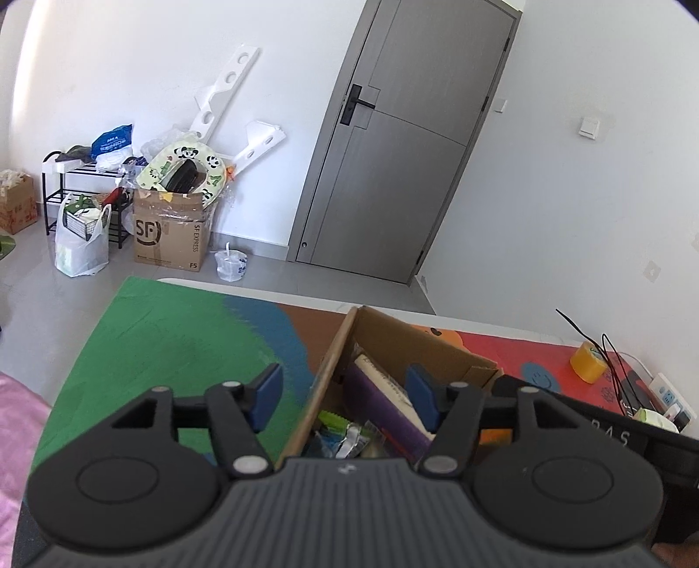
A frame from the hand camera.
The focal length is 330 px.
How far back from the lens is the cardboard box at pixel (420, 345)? 11.4 in
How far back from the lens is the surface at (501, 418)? 3.5 in
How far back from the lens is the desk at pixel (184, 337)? 12.9 in
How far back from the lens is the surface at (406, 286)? 86.4 in
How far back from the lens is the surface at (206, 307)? 14.8 in
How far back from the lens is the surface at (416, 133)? 65.2 in
